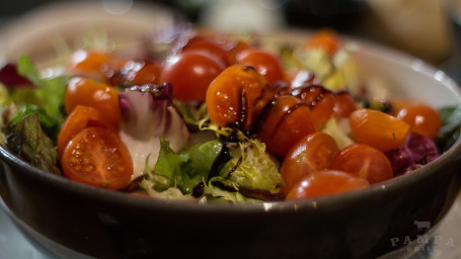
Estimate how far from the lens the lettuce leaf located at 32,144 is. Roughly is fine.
approx. 315 mm
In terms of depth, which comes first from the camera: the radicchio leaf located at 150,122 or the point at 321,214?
the point at 321,214
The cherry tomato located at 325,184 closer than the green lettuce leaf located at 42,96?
yes
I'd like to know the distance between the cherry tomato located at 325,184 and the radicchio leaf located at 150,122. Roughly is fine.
approx. 92 mm
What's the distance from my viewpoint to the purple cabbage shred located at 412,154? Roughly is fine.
approx. 333 mm
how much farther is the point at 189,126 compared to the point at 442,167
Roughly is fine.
approx. 54 mm
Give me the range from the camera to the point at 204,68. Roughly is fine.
approx. 339 mm
